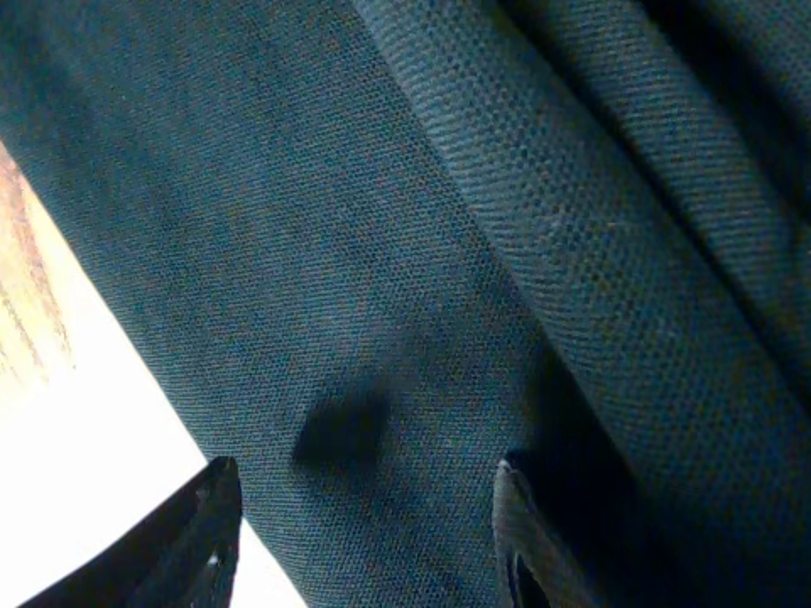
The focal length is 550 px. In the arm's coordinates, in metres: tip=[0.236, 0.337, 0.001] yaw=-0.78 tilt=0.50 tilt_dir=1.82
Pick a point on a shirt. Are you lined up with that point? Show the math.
Shirt: at (627, 254)
Spot straight below the gripper: (386, 481)
Error right in the image ≈ 0.037 m
Error up in the image ≈ 0.045 m
Image right, in the arm's axes = (cos(yaw), sin(yaw)) = (cos(-0.78), sin(-0.78)) = (0.711, -0.703)
Image up, in the arm's axes = (-sin(yaw), cos(yaw)) = (0.703, 0.711)
Move = error right × image right + error up × image up = 0.037 × (0.711, -0.703) + 0.045 × (0.703, 0.711) = (0.058, 0.006) m
Goal = tip + move = (0.236, 0.337) + (0.058, 0.006) = (0.294, 0.343) m
Length of the move = √(0.058² + 0.006²) = 0.058 m
Lined up (within 0.02 m)? 0.058 ≥ 0.02, so no
